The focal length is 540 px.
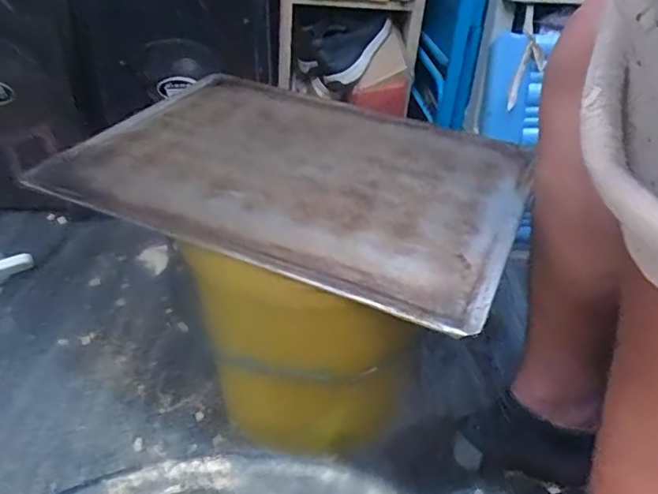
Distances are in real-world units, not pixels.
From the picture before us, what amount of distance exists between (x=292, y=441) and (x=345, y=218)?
0.303m

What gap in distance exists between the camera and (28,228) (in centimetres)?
93.6

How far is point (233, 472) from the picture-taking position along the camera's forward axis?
45.5 cm

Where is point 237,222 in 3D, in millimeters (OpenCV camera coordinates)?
(-79, -21, 471)

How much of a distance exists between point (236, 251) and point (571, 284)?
11.01 inches

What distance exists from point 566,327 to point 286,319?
0.808 feet

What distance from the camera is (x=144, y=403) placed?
69.7 cm

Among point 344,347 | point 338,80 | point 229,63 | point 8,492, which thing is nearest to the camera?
point 344,347

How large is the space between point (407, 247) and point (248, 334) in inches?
6.84

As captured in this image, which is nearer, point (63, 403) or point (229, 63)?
point (63, 403)

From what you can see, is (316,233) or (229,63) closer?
(316,233)

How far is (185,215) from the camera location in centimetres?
47.8

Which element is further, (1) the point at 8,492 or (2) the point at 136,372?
(2) the point at 136,372

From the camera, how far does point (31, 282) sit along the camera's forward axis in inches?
33.43

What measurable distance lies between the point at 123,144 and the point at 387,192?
29.1 cm

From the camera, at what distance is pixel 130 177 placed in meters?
0.521

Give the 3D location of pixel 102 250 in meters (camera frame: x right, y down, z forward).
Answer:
(-0.380, 0.006, 0.909)

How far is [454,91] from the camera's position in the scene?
0.833 metres

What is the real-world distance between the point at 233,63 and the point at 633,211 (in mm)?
929

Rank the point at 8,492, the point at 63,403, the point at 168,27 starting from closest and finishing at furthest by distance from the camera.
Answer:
the point at 8,492 < the point at 63,403 < the point at 168,27

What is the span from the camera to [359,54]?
2.906 ft

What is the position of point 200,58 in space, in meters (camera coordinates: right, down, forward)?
(-0.224, -0.330, 0.945)

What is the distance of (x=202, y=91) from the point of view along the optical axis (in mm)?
701
